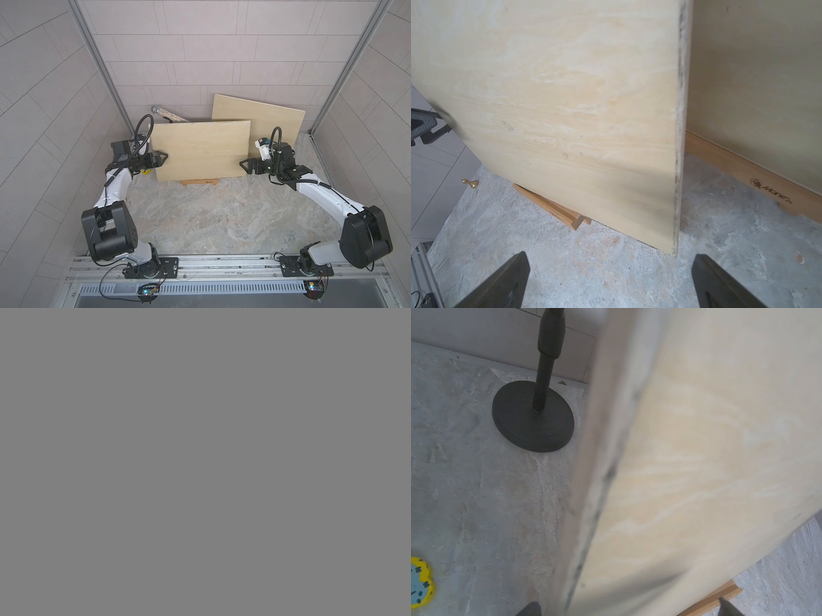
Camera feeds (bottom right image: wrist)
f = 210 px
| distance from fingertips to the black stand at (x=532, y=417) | 293 mm |
